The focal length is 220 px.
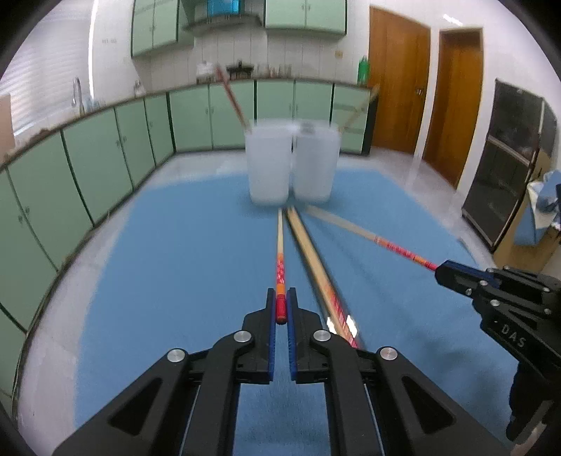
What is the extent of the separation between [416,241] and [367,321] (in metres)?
0.179

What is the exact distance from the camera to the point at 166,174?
5.583ft

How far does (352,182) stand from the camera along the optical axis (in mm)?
432

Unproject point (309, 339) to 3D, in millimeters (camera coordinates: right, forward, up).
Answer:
(11, 73, -38)

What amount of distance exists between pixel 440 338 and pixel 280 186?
31.3 centimetres

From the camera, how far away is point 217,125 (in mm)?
1920

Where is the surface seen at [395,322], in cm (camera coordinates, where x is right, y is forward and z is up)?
(12.3, 19.2, -8.9)

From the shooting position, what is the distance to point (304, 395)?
0.466 feet

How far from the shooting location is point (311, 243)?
0.926 ft

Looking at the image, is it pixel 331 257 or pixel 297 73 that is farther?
pixel 297 73

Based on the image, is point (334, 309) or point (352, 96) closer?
point (334, 309)

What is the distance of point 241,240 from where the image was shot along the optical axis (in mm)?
285

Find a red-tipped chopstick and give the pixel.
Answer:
(279, 260)

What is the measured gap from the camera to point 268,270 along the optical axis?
0.807ft

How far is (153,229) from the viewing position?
300 millimetres

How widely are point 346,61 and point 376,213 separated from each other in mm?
2521

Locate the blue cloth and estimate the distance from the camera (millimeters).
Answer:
[174, 262], 250 millimeters

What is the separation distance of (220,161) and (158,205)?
169.5cm

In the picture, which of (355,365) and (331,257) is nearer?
(355,365)
